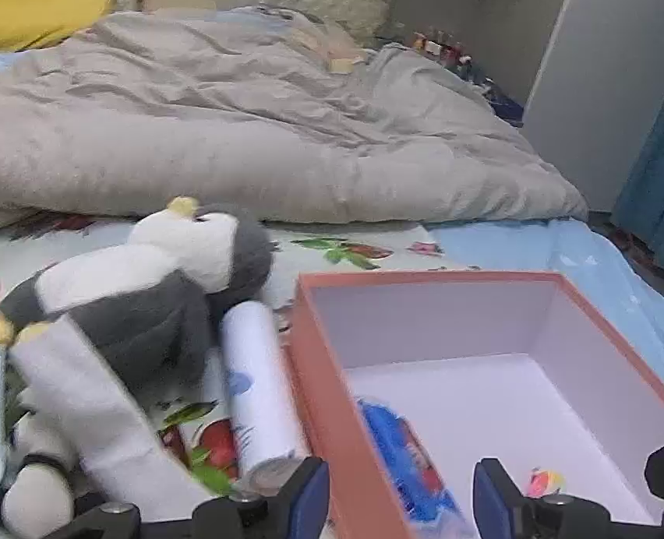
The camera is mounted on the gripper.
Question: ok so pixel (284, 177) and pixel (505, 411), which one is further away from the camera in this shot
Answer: pixel (284, 177)

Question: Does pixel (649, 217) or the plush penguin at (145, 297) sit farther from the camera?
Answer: pixel (649, 217)

